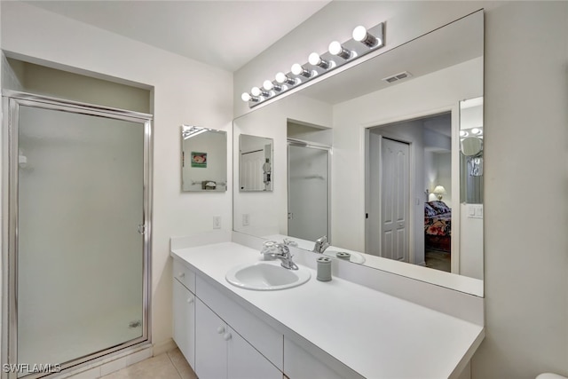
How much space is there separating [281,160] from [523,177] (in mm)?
1320

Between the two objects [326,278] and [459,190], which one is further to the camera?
[326,278]

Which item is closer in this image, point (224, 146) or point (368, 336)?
point (368, 336)

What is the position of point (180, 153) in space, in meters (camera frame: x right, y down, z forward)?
(-0.83, -0.28, 2.04)

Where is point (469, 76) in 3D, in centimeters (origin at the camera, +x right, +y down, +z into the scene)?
(70, -43, 97)

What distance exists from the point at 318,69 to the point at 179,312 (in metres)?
1.92

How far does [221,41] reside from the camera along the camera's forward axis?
1835 mm

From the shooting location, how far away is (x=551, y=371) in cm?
79

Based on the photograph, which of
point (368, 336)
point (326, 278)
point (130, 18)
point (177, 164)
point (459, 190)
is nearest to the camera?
point (368, 336)

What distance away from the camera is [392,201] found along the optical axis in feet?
4.27

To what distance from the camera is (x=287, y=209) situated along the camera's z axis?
6.01 ft

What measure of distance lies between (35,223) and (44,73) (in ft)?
3.99

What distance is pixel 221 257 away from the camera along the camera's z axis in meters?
1.79

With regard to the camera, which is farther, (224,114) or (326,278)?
(224,114)

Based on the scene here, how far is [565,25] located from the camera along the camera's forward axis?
77 centimetres

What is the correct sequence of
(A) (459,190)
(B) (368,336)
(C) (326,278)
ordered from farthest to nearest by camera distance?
(C) (326,278), (A) (459,190), (B) (368,336)

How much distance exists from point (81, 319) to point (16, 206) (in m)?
0.95

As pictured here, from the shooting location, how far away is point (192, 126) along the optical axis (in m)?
2.08

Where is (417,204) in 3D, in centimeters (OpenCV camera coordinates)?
(63, 7, 120)

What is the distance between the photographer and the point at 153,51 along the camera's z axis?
190cm

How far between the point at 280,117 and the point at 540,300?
163cm

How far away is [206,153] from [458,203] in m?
1.80

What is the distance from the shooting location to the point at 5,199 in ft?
4.83
